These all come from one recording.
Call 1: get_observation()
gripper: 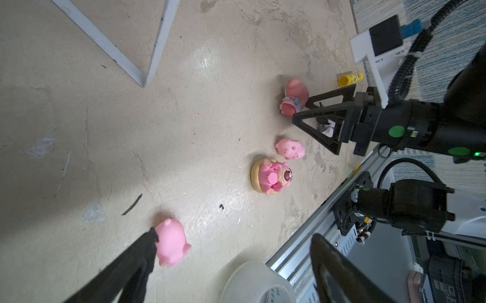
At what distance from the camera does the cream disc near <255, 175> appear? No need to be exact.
254 mm
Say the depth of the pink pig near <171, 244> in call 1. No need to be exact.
172 mm
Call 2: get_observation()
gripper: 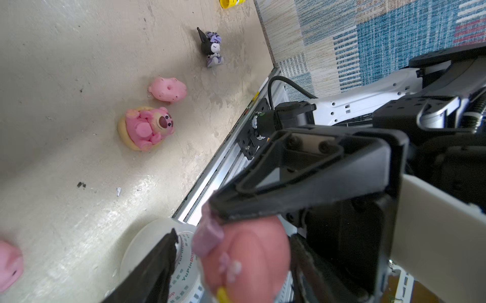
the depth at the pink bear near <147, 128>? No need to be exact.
204 mm
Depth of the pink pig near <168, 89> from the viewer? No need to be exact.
241 mm
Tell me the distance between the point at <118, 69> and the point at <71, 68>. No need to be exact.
45 mm
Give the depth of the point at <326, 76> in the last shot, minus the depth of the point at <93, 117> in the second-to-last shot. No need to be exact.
440 mm
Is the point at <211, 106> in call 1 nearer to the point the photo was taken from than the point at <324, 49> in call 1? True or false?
true
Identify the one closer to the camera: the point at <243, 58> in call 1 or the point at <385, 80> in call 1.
the point at <385, 80> in call 1
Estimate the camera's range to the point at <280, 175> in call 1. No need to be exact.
250 mm
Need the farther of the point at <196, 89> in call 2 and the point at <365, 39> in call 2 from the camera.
the point at <365, 39> in call 2
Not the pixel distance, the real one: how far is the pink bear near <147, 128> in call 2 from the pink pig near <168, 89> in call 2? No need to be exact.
68 mm
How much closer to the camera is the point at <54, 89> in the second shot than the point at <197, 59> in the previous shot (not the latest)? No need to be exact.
65 mm
